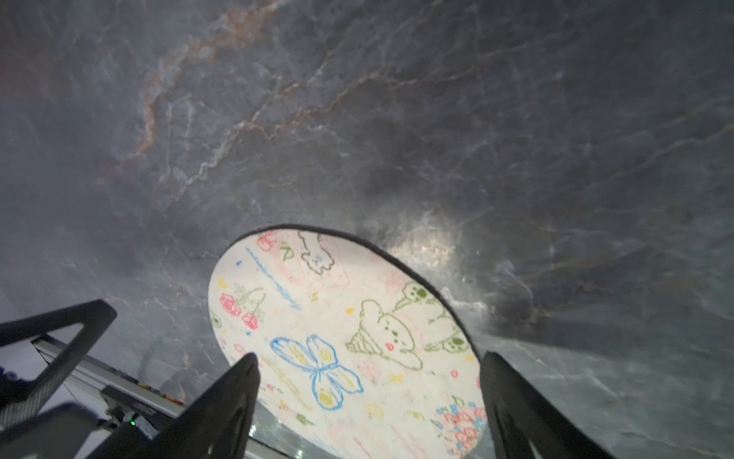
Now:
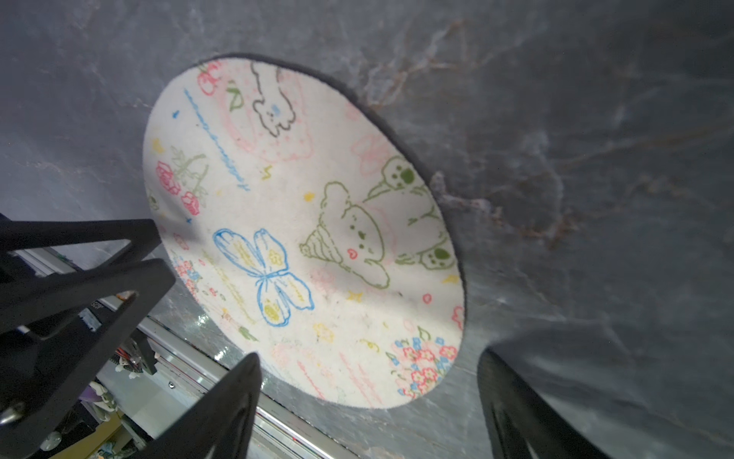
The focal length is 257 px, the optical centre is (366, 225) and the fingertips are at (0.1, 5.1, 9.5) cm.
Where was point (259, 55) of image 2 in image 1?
[303, 225]
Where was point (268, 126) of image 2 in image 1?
[313, 268]
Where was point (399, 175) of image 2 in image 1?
[415, 293]
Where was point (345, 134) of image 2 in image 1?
[372, 270]
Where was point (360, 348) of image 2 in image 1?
[408, 419]
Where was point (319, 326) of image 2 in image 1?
[369, 405]
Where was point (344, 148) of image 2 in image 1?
[373, 278]
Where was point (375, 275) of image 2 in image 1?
[410, 361]
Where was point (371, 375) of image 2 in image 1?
[421, 441]
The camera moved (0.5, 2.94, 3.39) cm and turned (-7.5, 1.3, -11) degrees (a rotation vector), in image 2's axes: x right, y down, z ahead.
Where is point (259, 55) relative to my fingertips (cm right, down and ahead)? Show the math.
In image 1: (303, 225)
Lens distortion: small, but non-square pixels can throw off triangulation
Depth ≈ 8.2 cm
Right of the camera ≈ -3.4 cm
Down from the camera ≈ -5.1 cm
Offset = (right, down, depth) - fingertips = (-3.4, -5.1, 8.2) - (0.1, 5.1, 9.5) = (-3.5, -10.2, -1.3) cm
Between the fingers? no
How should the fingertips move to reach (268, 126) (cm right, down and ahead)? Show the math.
In image 1: (313, 268)
Lens distortion: small, but non-square pixels can throw off triangulation
Depth ≈ 9.1 cm
Right of the camera ≈ -3.5 cm
Down from the camera ≈ -3.3 cm
Offset = (right, down, depth) - fingertips = (-3.5, -3.3, 9.1) - (0.1, 5.1, 9.5) = (-3.6, -8.4, -0.4) cm
Between the fingers? no
